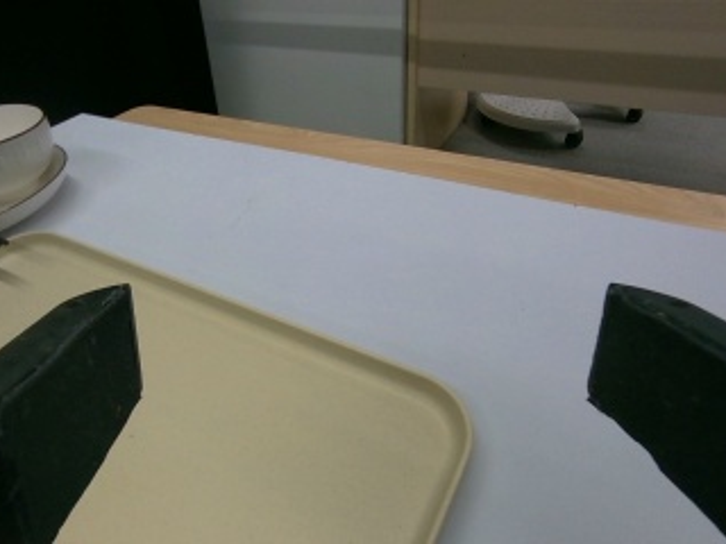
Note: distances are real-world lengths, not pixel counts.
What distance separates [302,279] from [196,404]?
113 mm

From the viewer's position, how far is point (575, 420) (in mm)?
243

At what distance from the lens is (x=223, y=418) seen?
244 mm

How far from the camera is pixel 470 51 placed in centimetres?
129.1

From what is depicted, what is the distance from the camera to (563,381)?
26.1 cm

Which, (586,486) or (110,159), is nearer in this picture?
(586,486)

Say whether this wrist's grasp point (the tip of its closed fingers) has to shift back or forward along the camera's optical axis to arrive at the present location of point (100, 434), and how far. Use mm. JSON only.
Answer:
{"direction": "back", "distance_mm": 37}

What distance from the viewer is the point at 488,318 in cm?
29.8

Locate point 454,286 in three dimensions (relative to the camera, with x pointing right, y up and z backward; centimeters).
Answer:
(5.8, -0.9, -32.2)

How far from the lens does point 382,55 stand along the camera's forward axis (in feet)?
4.566

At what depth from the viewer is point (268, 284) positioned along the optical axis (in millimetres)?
328

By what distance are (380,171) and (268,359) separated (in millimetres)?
235

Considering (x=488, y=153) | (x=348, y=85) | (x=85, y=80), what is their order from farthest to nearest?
(x=488, y=153) → (x=348, y=85) → (x=85, y=80)

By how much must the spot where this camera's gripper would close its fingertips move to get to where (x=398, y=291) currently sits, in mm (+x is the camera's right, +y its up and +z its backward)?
(23, -4, -206)

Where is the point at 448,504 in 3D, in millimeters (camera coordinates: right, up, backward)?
(34, -93, -200)

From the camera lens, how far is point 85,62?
1.012 metres

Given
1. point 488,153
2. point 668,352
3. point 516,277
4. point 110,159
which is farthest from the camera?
point 488,153

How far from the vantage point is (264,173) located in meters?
0.453

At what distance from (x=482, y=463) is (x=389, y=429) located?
0.144ft

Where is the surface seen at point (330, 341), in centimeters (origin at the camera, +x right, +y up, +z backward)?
(-1.9, -3.8, -27.0)

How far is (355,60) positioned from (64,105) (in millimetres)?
792

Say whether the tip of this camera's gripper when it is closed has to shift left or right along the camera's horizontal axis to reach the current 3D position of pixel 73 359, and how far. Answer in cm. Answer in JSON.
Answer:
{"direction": "left", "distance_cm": 4.0}

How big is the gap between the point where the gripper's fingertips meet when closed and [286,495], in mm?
138

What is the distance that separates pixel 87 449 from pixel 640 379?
91mm

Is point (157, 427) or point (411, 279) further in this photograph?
point (411, 279)

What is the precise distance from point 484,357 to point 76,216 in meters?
0.356

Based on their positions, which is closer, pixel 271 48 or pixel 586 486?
pixel 586 486
